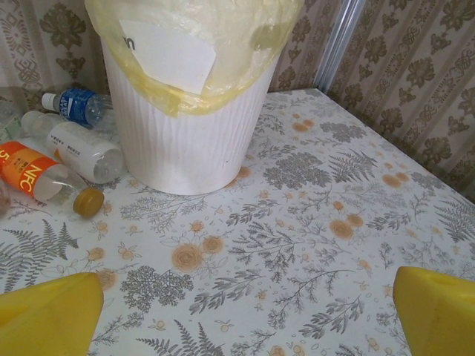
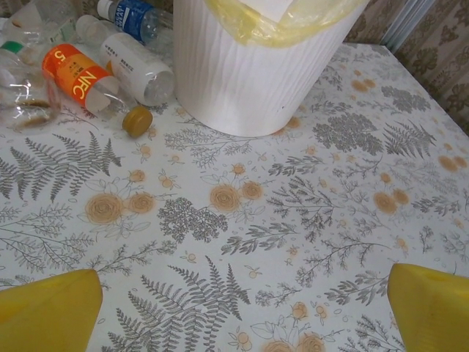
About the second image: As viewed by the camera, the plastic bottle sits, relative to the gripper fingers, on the left.
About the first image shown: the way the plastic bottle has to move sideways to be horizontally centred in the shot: right.
